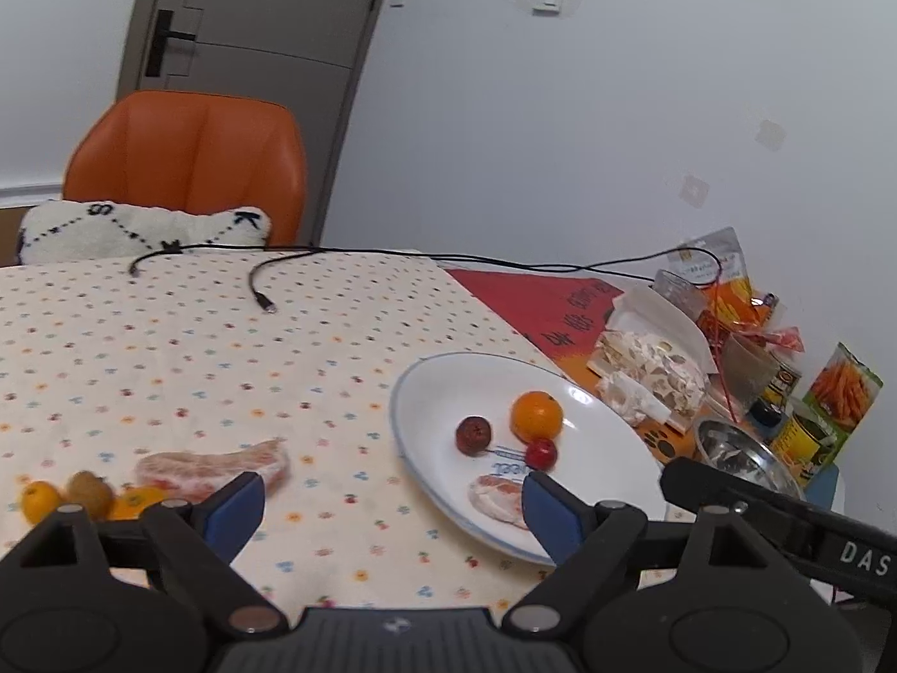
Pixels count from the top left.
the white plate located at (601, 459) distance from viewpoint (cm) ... 34.4
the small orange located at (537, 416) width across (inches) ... 1.6
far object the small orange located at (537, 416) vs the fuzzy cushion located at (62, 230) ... fuzzy cushion
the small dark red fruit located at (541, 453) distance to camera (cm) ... 32.2
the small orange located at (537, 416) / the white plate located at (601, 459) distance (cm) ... 6.7
